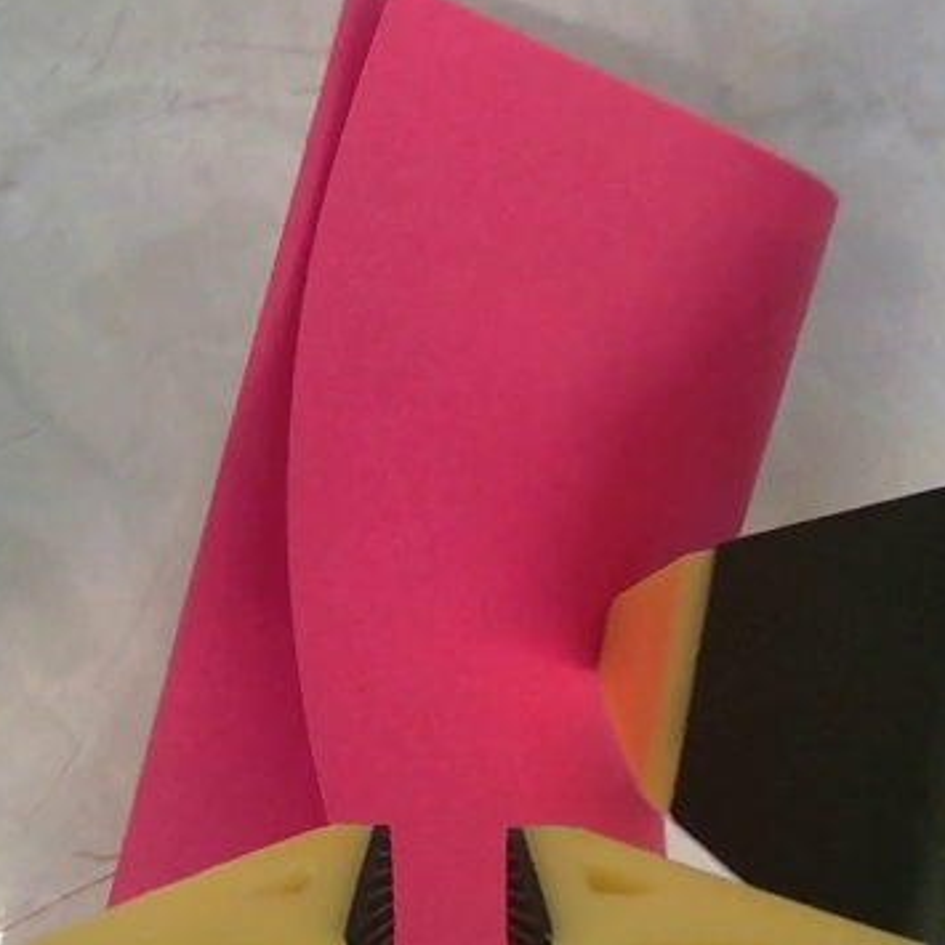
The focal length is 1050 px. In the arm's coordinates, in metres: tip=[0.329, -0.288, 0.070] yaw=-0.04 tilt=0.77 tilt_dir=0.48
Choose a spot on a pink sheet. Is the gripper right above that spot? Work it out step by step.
Pink sheet: at (541, 286)
Spot straight below the gripper: (186, 731)
Gap right in the picture ≈ 0.057 m
Gap up in the picture ≈ 0.057 m
Picture right, in the arm's axes = (cos(yaw), sin(yaw)) = (cos(-0.04), sin(-0.04)) = (0.999, -0.040)
Picture up, in the arm's axes = (-sin(yaw), cos(yaw)) = (0.040, 0.999)
Move = gap right * picture right + gap up * picture up = 0.057 * (0.999, -0.040) + 0.057 * (0.040, 0.999) = (0.059, 0.055) m
Goal = tip + move = (0.329, -0.288) + (0.059, 0.055) = (0.388, -0.233) m
Distance to move = sqrt(0.059^2 + 0.055^2) = 0.081 m
Lined up (within 0.02 m)? 0.081 >= 0.02, so no
